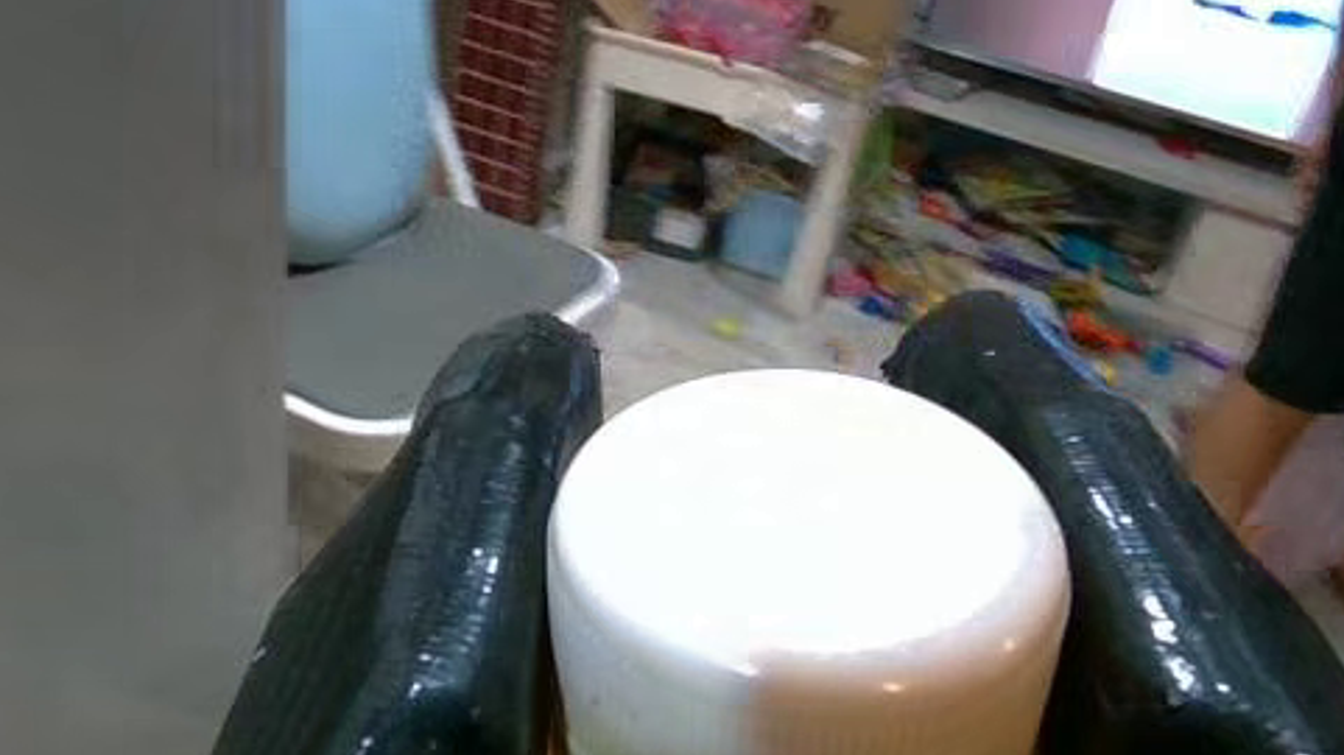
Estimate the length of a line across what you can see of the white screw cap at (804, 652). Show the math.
True span ≈ 2.7 cm
Edge pixels: (554, 652), (1057, 652)
Apparent span = 1057 - 554 = 503 px
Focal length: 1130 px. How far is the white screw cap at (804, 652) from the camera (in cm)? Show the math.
Distance from the camera = focal length × true span / apparent span = 1130 × 2.7 / 503 = 6.1 cm
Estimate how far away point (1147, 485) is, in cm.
6.7
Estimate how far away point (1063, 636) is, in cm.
6.3
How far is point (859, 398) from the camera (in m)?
0.07
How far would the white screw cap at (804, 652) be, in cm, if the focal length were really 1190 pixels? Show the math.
Distance from the camera = focal length × true span / apparent span = 1190 × 2.7 / 503 = 6.4 cm
